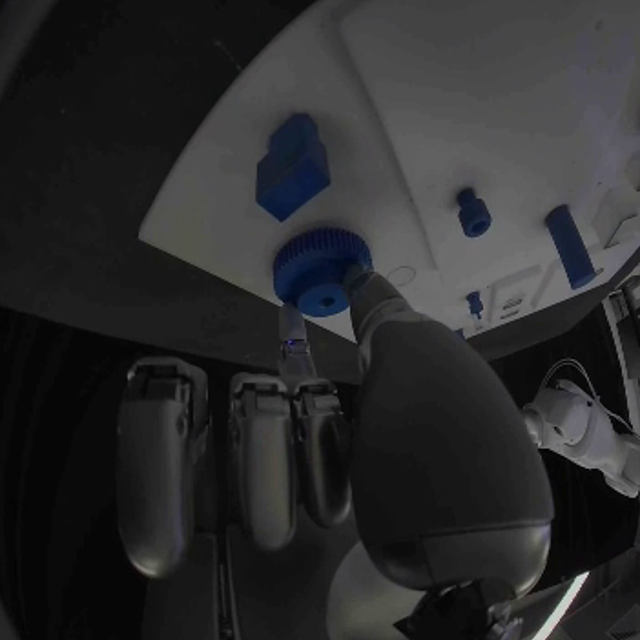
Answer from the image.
Tell me the distance between the camera and the gear near <321, 261>. Tell me briefly. Roughly 12.6 cm from the viewpoint.
Tell me the distance between the camera and the spot at pixel <409, 197>. Tell me briefly. Roughly 11.1 cm from the viewpoint.
Tell me the distance between the camera and the spot at pixel <259, 258>. Tell me briefly. Roughly 13.9 cm from the viewpoint.
Tell me the distance between the camera and the spot at pixel <303, 216>. Tell me briefly. Roughly 11.7 cm from the viewpoint.
Tell me the distance between the camera and the spot at pixel <445, 112>. Tell me briefly. Roughly 6.3 cm from the viewpoint.
Tell me the distance between the camera and the spot at pixel <161, 248>. Tell me briefly. Roughly 11.8 cm from the viewpoint.
For this image, determine the depth of the spot at pixel <540, 183>. Tell me briefly. Depth: 8.1 cm.
What's the distance from my viewpoint to the spot at pixel <449, 144>? Tell me briefly. Around 7.3 cm.
